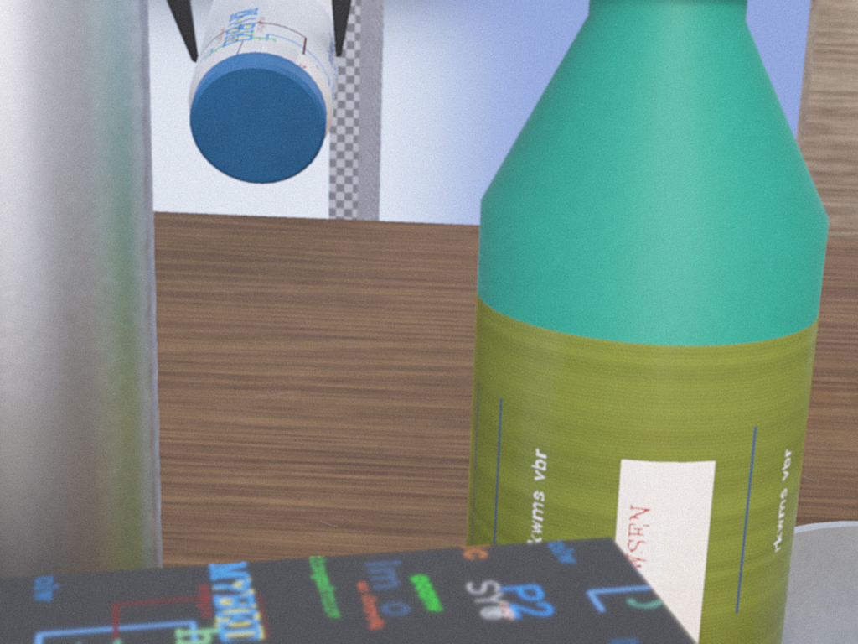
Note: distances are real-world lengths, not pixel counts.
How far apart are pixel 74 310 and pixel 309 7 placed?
528 mm

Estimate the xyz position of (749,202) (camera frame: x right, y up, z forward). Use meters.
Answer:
(0.050, 0.019, 0.215)

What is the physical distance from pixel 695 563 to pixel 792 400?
0.031m

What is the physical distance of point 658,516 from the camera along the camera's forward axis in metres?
0.224

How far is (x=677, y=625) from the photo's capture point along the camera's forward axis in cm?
12.9

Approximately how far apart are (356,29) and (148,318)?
142.1 centimetres

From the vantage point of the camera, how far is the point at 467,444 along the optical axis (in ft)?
1.436

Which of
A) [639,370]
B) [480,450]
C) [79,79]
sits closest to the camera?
[79,79]

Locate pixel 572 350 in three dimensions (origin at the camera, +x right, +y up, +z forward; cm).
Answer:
(2.3, -0.4, 22.0)

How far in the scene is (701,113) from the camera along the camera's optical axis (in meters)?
0.216

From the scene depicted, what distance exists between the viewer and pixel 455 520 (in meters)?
0.382

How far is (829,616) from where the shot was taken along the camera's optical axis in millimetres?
321

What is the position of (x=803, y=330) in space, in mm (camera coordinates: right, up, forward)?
(61, -1, 226)

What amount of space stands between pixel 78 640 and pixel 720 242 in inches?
4.86

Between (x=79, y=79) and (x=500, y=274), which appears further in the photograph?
(x=500, y=274)

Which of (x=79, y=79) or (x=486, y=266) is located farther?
(x=486, y=266)

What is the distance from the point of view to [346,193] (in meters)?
1.636

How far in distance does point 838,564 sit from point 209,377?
0.243 meters

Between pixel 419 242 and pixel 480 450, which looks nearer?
pixel 480 450

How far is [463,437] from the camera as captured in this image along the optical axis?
0.444 m

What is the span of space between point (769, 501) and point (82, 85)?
12.9 centimetres

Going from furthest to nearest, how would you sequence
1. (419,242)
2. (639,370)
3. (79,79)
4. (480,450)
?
1. (419,242)
2. (480,450)
3. (639,370)
4. (79,79)

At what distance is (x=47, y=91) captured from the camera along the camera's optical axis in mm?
178
